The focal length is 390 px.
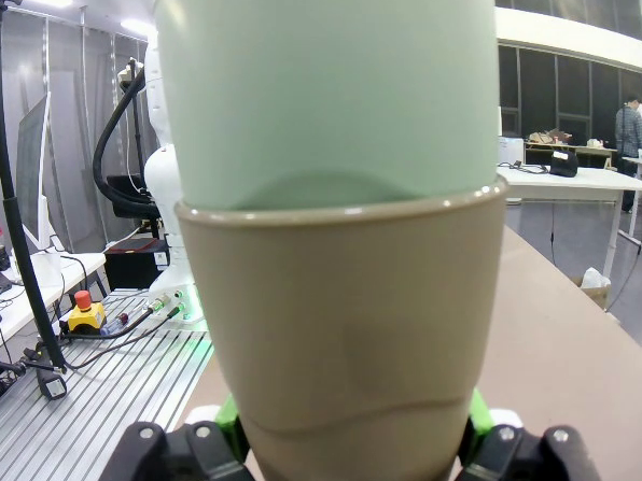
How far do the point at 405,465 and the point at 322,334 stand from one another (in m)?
0.04

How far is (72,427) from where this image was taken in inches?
19.96

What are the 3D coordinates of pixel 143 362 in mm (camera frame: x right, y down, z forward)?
(-363, 246, 704)

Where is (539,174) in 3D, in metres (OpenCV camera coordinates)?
(1.151, -0.355, 1.799)

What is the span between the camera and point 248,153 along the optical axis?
0.06 meters

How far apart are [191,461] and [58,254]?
1.00 metres

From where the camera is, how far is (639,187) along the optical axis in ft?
5.17

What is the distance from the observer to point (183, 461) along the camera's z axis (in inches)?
3.29

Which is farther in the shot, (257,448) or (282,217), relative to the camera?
(257,448)

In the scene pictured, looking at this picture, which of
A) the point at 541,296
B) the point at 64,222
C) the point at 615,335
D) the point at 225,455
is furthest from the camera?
the point at 64,222

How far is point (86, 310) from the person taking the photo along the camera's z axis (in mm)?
791

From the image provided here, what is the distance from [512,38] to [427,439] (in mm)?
6655

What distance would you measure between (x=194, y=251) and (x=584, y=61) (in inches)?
289.91

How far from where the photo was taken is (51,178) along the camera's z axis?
3.00 metres

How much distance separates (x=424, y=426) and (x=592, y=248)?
3.91 meters

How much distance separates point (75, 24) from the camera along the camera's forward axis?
3.01 meters

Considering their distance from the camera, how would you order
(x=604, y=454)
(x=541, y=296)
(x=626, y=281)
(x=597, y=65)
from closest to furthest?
1. (x=604, y=454)
2. (x=541, y=296)
3. (x=626, y=281)
4. (x=597, y=65)

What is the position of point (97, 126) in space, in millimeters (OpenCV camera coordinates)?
(-2527, -1302, 3733)

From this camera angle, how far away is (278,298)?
63 mm

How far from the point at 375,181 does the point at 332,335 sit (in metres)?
0.03

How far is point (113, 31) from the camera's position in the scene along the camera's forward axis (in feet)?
12.27

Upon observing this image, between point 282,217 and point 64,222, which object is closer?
point 282,217

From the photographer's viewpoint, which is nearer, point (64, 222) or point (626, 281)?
point (626, 281)
